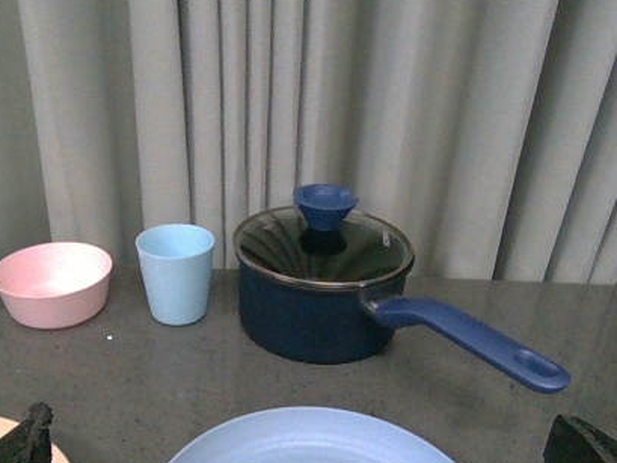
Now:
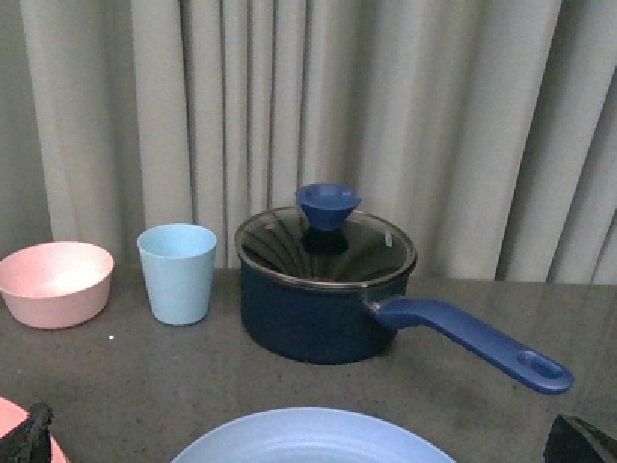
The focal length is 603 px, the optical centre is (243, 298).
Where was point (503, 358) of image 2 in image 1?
[499, 357]
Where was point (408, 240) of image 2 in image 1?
[405, 240]
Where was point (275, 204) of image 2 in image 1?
[273, 204]
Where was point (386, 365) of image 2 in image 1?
[384, 365]
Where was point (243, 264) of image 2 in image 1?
[241, 264]
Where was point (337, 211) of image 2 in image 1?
[334, 211]
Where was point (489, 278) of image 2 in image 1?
[486, 277]
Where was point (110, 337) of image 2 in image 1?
[109, 337]
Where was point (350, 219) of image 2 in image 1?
[348, 219]
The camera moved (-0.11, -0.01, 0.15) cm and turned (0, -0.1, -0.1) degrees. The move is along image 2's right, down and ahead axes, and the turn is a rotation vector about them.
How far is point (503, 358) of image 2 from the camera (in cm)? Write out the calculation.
Match in image 1: (499, 357)
Lens distortion: small
Corrected for the turn = (499, 357) rotated by (0, 0.1, 0.1) degrees = (500, 357)
Parallax in x = 500 - 503 = -3 px, too small to triangulate
Depth ≈ 39.6 cm
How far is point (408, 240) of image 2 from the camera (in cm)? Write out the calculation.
Match in image 1: (405, 240)
Lens distortion: small
Corrected for the turn = (405, 240) rotated by (0, 0.1, 0.1) degrees = (406, 240)
Parallax in x = 406 - 408 = -2 px, too small to triangulate
Depth ≈ 57.4 cm
